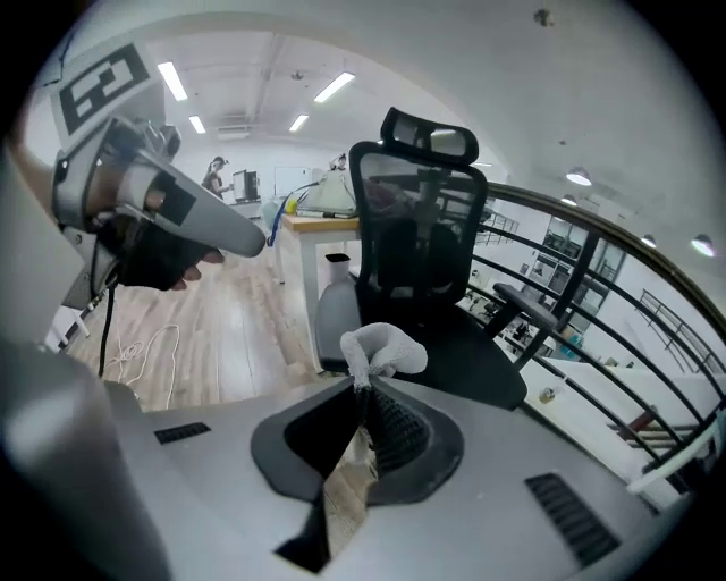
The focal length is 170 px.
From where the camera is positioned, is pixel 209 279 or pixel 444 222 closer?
pixel 444 222

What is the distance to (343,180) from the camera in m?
0.629

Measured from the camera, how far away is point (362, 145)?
0.440 metres

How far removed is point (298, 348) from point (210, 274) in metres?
1.770

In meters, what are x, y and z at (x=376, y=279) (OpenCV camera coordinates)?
(0.040, -0.044, 0.576)

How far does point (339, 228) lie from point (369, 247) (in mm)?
110

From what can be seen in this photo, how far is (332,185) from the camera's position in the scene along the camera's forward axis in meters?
0.638

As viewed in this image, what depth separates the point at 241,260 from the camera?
6.868 ft

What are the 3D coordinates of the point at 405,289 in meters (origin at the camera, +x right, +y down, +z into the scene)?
(0.152, -0.010, 0.617)

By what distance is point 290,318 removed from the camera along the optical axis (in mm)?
1220

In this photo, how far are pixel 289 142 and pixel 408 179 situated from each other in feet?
19.690

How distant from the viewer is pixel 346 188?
638 mm

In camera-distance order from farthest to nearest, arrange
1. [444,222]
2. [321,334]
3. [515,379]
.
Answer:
1. [444,222]
2. [515,379]
3. [321,334]

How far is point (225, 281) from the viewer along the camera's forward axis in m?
1.579

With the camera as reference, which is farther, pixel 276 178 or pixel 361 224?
pixel 276 178

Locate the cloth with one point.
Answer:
[383,350]

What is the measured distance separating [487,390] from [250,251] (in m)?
0.574

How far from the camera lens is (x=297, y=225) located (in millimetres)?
433
